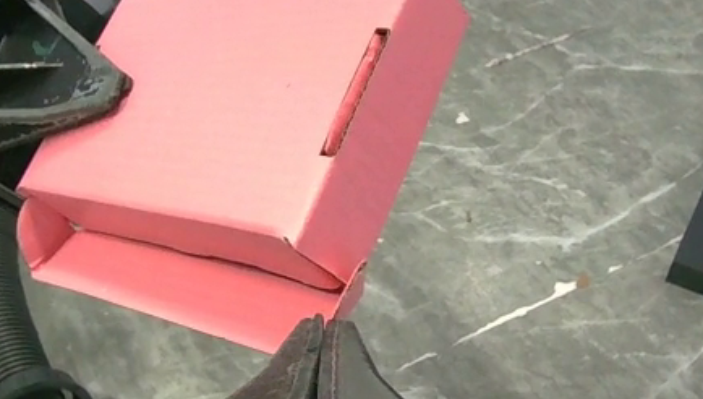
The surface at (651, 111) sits 566mm from the camera.
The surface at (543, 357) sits 450mm from the camera.
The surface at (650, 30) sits 626mm from the camera.
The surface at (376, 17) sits 170mm from the camera.
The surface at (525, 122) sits 580mm from the camera.
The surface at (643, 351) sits 443mm from the camera.
